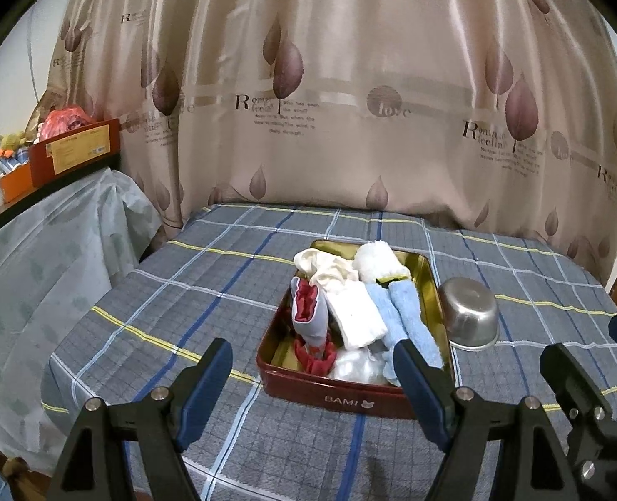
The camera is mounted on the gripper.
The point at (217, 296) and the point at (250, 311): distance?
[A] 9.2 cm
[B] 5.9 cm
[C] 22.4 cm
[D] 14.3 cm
B
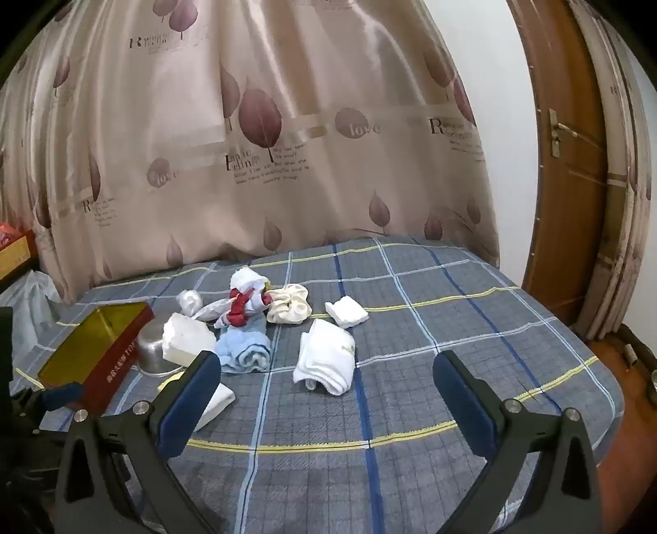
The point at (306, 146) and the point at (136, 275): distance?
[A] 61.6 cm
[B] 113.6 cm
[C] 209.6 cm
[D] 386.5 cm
A
